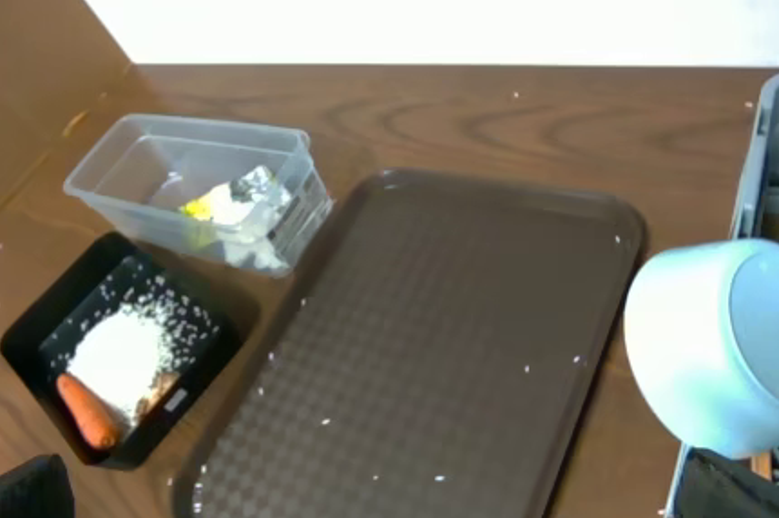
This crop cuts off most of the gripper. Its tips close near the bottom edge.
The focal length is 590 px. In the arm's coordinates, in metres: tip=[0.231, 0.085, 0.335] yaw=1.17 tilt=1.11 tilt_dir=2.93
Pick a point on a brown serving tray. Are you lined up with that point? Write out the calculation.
Brown serving tray: at (366, 482)
Where the gripper would land if lowered vertically: below the image
Error right in the image: about -0.139 m
Error up in the image: about 0.126 m
Image right, in the arm's axes = (cos(yaw), sin(yaw)) = (cos(1.17), sin(1.17)) = (0.390, 0.921)
Image up, in the arm's axes = (-sin(yaw), cos(yaw)) = (-0.921, 0.390)
Move = error right * image right + error up * image up = -0.139 * (0.390, 0.921) + 0.126 * (-0.921, 0.390) = (-0.170, -0.079) m
New position = tip + move = (0.231, 0.085) + (-0.170, -0.079) = (0.061, 0.006) m
Distance to move = sqrt((-0.170)^2 + (-0.079)^2) = 0.187 m
Lined up (within 0.02 m)? 0.187 >= 0.02, so no
